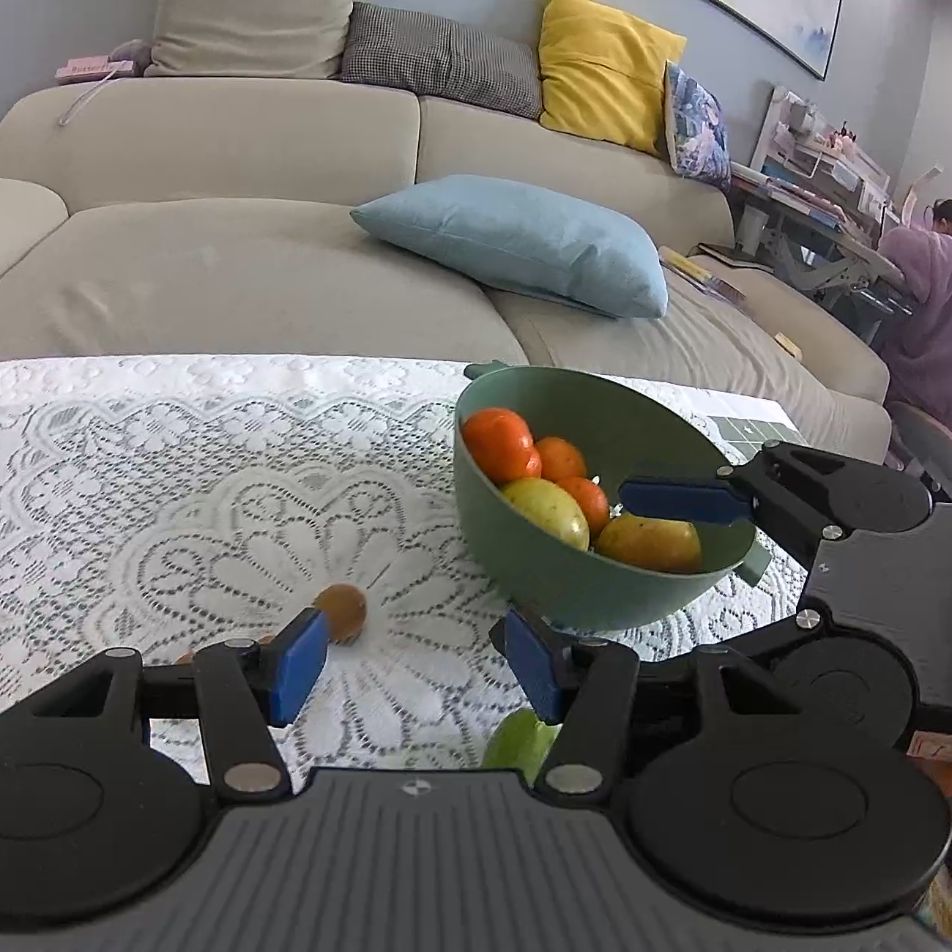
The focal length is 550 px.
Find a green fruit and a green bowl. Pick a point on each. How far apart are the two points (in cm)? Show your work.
Green fruit: pixel (540, 500), depth ≈ 29.0 cm
Green bowl: pixel (625, 434), depth ≈ 38.7 cm
Difference in the image plane ≈ 10.1 cm
Depth difference = 38.7 - 29.0 = 9.7 cm
Straight-line distance = √(difference in the image plane² + depth difference²) = √(10.1² + 9.7²) = 14.0 cm
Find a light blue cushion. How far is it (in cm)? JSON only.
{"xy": [528, 239], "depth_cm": 67.0}
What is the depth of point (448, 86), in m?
1.00
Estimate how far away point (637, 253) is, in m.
0.69
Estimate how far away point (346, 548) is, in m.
0.32
